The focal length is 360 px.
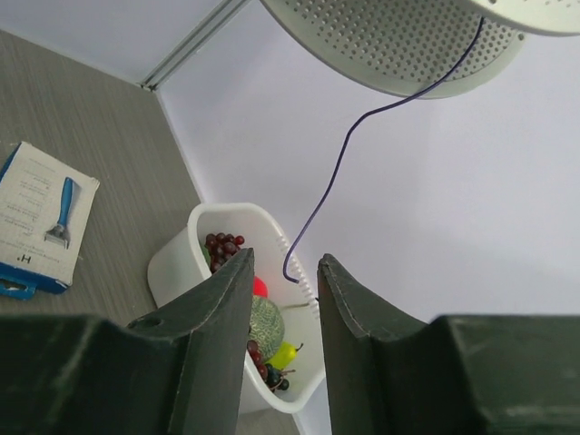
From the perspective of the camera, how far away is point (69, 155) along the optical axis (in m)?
0.582

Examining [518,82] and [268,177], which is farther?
[268,177]

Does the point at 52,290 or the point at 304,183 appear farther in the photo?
the point at 304,183

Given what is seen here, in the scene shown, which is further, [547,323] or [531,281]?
[531,281]

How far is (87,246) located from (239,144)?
16.13 inches

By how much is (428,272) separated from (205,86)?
66.6 cm

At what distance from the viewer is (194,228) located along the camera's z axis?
0.516 metres

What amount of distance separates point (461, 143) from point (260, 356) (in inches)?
19.50

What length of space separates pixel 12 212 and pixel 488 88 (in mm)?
738

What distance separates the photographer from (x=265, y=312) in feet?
1.972

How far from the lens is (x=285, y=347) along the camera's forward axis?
664 mm

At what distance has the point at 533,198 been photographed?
575 mm

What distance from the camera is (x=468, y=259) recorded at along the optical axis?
614 mm

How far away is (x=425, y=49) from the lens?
0.606 feet

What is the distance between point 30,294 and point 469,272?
0.650 metres

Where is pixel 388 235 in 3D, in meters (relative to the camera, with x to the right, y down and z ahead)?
(0.188, 0.034, 0.674)

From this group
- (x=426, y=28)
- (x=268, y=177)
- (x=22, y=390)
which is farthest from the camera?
(x=268, y=177)

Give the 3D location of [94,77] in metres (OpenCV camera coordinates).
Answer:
(-0.406, -0.291, 0.732)

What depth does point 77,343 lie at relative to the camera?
3.3 centimetres

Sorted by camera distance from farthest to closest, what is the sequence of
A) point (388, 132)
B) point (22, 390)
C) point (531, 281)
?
point (388, 132)
point (531, 281)
point (22, 390)

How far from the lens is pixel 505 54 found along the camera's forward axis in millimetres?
198

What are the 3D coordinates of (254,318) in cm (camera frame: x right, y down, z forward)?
(-5.8, 16.6, 58.5)

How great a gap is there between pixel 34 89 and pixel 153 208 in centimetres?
27.4
